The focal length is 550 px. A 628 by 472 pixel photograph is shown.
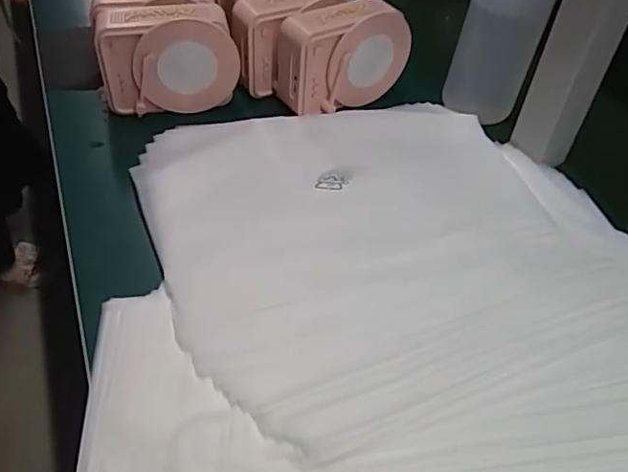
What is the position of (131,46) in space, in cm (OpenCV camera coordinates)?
(-17.2, -17.9, 49.8)

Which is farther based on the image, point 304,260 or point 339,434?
point 304,260

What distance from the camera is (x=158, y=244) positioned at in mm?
425

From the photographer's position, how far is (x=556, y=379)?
318mm

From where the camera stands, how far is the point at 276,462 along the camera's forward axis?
30.0 centimetres

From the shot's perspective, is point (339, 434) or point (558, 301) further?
point (558, 301)

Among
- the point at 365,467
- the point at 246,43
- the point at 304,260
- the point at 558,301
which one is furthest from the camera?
the point at 246,43

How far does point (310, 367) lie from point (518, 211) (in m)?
0.229

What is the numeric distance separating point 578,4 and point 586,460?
330 mm

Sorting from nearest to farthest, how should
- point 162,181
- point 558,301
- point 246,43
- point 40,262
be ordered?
point 558,301 < point 162,181 < point 246,43 < point 40,262

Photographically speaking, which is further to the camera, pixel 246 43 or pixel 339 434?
pixel 246 43

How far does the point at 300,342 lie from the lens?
1.171 ft

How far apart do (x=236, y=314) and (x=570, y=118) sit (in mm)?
332

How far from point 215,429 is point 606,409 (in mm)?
210

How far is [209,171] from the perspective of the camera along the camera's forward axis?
488 millimetres

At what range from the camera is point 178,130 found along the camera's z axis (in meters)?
0.539

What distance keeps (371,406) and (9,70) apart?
1213 mm

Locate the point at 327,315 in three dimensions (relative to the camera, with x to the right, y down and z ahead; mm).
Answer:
(9, 53, 376)

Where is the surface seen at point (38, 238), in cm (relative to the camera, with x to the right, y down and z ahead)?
(-65.8, 0.6, 128.9)

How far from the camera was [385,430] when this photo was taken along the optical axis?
0.995ft

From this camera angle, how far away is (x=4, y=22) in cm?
109.6

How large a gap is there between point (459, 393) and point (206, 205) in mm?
245

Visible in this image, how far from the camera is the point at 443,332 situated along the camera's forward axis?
1.176ft
